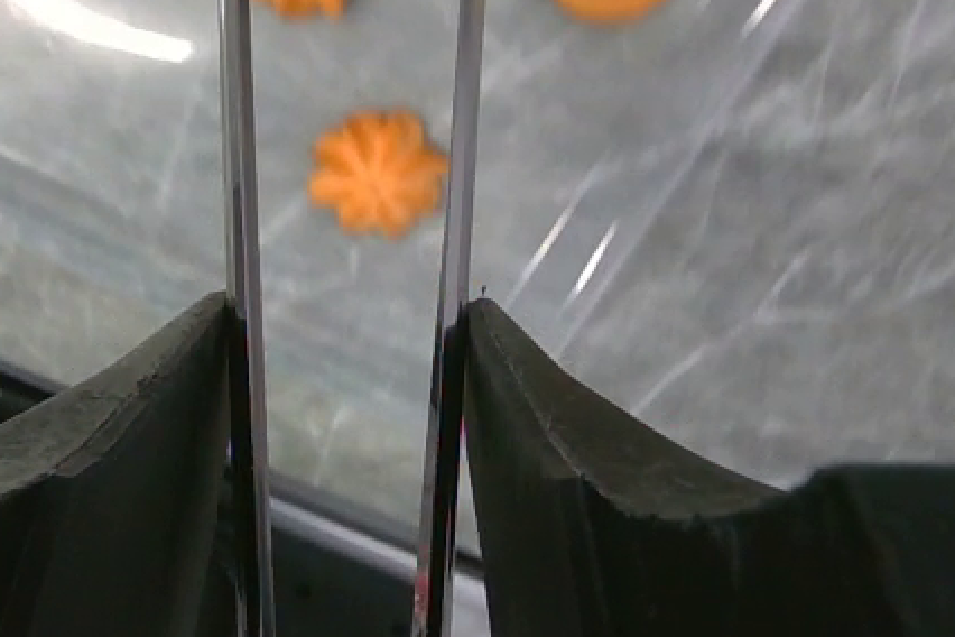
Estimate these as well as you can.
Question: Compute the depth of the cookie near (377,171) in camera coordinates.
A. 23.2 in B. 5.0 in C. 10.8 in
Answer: C

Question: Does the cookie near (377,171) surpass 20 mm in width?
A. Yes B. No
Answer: A

